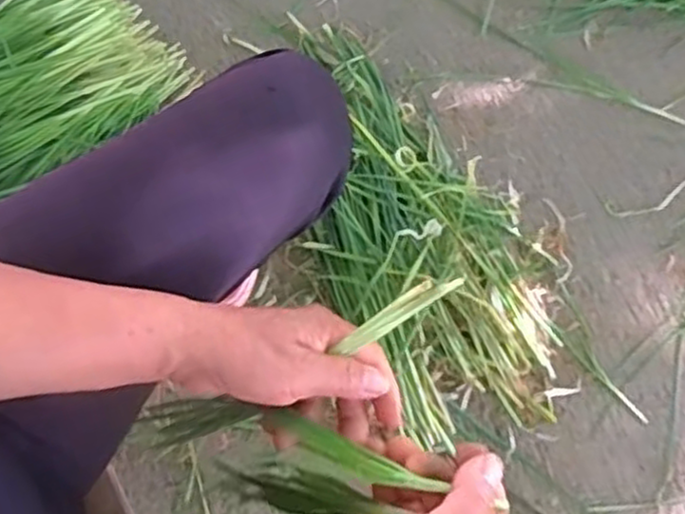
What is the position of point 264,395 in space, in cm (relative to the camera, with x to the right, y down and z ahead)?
(-4.5, 7.2, 39.8)

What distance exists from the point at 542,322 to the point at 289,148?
0.523m

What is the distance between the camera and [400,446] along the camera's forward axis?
418 mm

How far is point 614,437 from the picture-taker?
85.0 centimetres

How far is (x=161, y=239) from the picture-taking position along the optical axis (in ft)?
1.282

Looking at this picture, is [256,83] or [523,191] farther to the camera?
[523,191]

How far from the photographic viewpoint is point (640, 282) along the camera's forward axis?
89.6 centimetres

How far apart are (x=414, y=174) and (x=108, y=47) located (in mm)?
388

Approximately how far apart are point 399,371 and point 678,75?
55.9cm

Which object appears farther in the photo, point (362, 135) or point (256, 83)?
point (362, 135)

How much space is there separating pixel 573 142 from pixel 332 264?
357mm

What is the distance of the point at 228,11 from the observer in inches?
36.02

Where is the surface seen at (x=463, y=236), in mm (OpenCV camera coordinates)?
(131, -29, 824)

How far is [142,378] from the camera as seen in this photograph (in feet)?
1.292

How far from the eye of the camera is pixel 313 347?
0.404 metres

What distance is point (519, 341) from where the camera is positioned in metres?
0.829

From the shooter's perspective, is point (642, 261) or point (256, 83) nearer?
point (256, 83)

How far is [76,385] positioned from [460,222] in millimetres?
537

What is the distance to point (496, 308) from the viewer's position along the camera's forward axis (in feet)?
2.713

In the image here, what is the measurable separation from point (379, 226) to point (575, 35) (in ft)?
1.342

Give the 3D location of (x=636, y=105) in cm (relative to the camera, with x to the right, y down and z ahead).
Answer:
(37.9, -20.5, 95.4)
